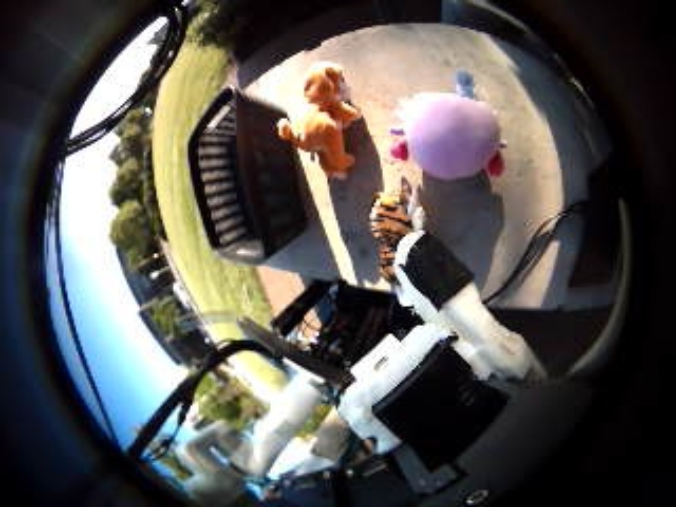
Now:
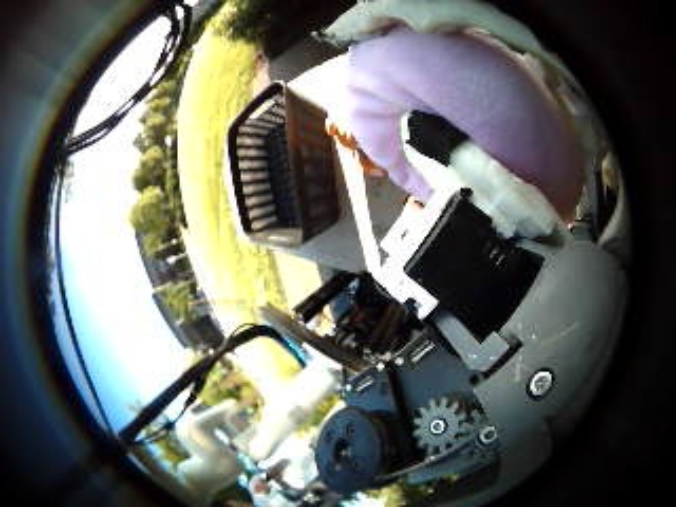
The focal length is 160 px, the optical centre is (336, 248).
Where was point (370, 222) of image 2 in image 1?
[338, 226]
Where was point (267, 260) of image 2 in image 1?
[247, 269]
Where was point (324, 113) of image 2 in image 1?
[282, 114]
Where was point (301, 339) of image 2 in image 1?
[282, 353]
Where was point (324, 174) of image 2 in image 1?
[284, 181]
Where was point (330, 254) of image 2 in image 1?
[301, 265]
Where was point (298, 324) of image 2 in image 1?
[278, 338]
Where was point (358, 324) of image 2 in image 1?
[340, 331]
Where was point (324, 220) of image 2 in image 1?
[287, 232]
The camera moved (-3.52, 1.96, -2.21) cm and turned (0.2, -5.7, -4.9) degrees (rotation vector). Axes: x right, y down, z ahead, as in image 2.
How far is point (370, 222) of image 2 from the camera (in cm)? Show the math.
In image 1: (338, 226)
Lens distortion: small
With the camera's turn undone = (338, 226) rotated by (-0.2, 5.7, 4.9) degrees = (356, 227)
Disparity in x = 356 − 370 = -14 px
Pixels from centre = 356 − 336 = 20 px
Depth = (focal length × move right − pixels from centre × move ahead) / disparity = (160 × (-3.52) − 20 × (-2.21)) / (-14) = (-563.2 − (-44.2)) / (-14) = -519 / (-14) = 37.1 cm
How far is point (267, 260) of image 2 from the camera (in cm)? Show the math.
In image 1: (247, 269)
Lens distortion: too large to triangulate
Depth by eye ≈ 189.8 cm
